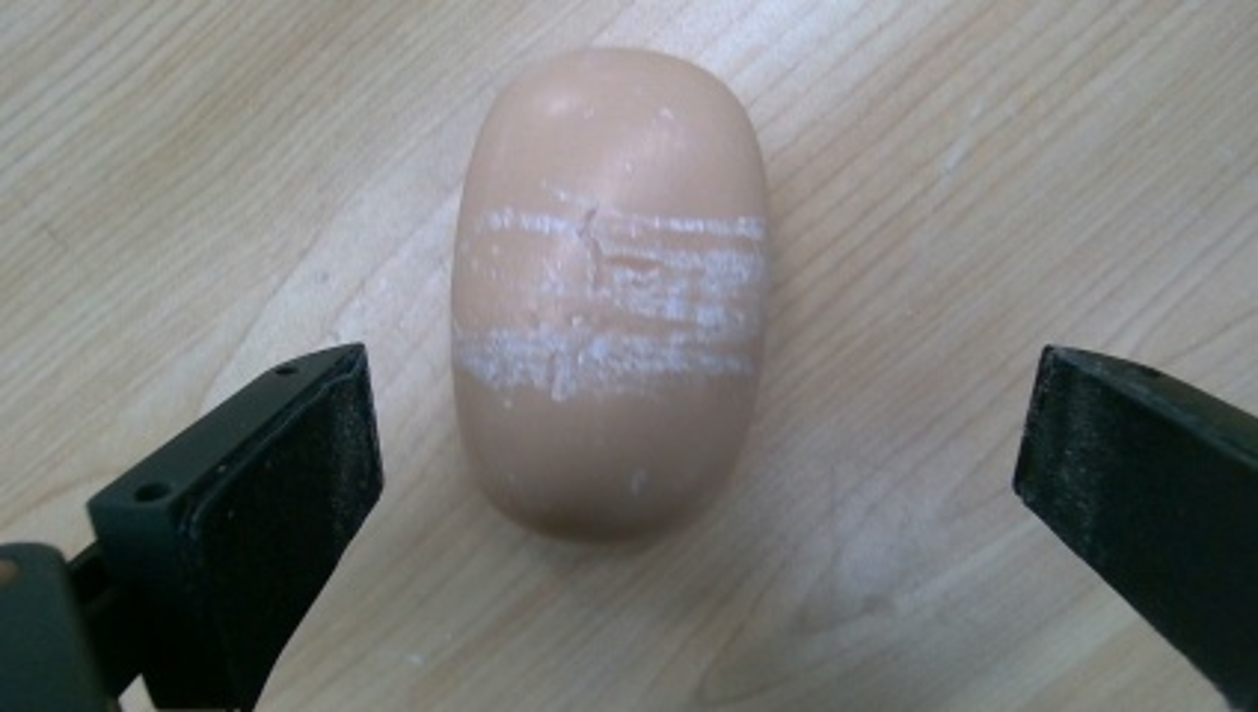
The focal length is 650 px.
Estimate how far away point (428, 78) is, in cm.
13.0
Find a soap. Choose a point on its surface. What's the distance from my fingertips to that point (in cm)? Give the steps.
Where the fingertips would meet: pixel (686, 367), depth ≈ 11.2 cm
Soap: pixel (609, 280), depth ≈ 10.7 cm
Ahead = object depth - fingertip depth = 10.7 - 11.2 = -0.5 cm
Right of the fingertips ≈ -1.3 cm
Down from the fingertips ≈ -1.5 cm
Total distance = √(ahead² + right² + down²) = √((-0.5)² + (-1.3)² + (-1.5)²) = 2.0 cm
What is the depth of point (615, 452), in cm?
11.1
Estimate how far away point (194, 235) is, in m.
0.134
